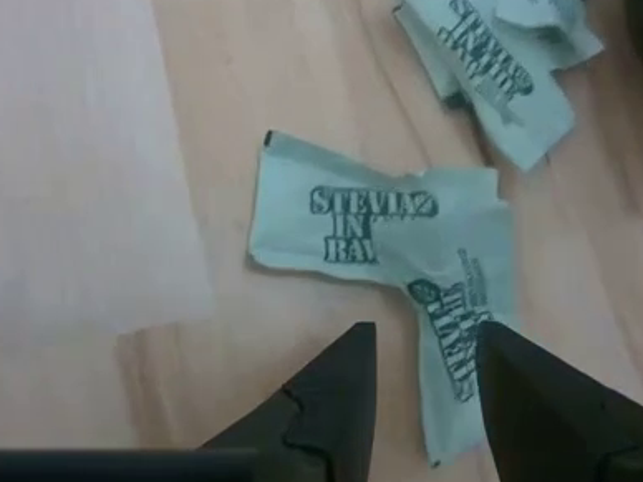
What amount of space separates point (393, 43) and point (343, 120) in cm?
2.9

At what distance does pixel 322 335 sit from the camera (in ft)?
0.415

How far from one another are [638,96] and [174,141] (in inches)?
5.72

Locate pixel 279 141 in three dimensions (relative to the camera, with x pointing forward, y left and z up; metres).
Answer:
(0.132, 0.010, 0.024)

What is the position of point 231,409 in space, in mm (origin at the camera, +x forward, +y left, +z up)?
(118, 19, -37)

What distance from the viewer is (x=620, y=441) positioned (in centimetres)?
5.8

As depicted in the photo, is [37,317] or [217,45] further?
[217,45]

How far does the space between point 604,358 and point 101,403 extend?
127 millimetres

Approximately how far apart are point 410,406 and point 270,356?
36 millimetres

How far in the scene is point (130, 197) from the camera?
4.85 inches

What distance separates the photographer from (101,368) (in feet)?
0.376

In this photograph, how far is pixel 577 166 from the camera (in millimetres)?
155

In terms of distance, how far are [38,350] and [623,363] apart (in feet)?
0.480

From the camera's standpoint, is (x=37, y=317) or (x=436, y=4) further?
(x=436, y=4)

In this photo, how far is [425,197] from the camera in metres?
0.135

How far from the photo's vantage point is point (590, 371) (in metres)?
0.142

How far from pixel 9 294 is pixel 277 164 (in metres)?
0.062

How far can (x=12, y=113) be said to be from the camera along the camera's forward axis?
0.398 feet

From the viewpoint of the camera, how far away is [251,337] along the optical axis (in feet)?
0.403

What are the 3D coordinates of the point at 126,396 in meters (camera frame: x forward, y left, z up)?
(0.114, 0.040, -0.032)
